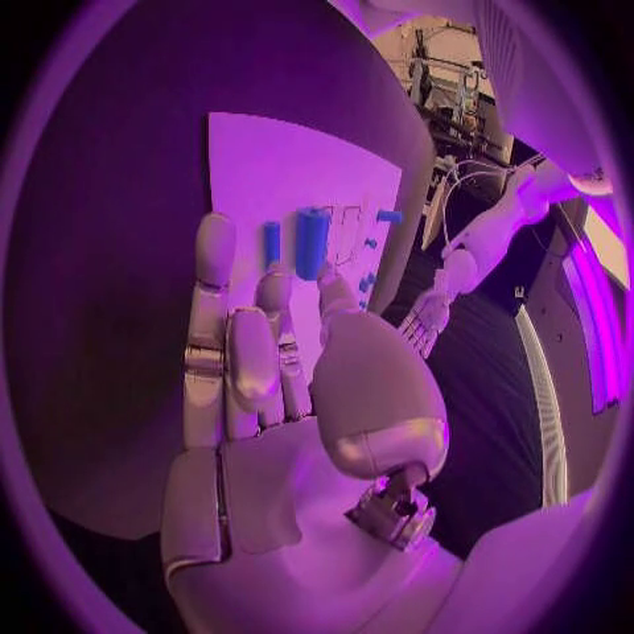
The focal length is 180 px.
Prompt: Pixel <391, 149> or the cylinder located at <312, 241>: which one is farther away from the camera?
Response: Pixel <391, 149> is more distant.

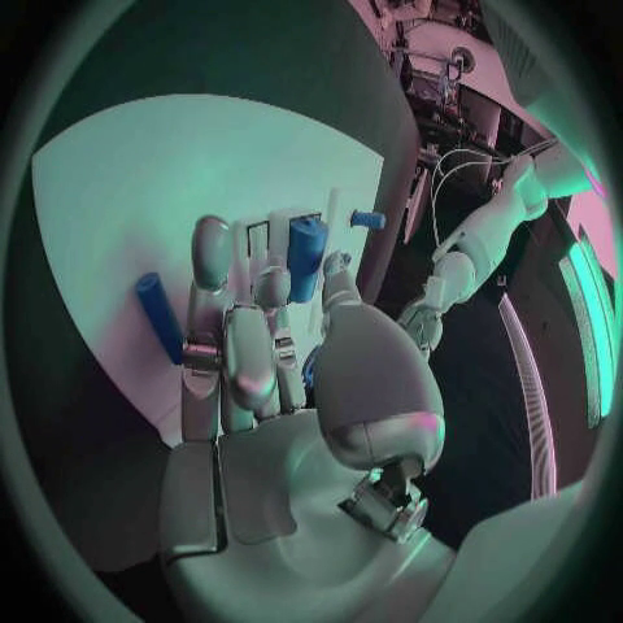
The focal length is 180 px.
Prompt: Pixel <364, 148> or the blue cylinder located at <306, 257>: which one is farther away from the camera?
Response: Pixel <364, 148> is more distant.

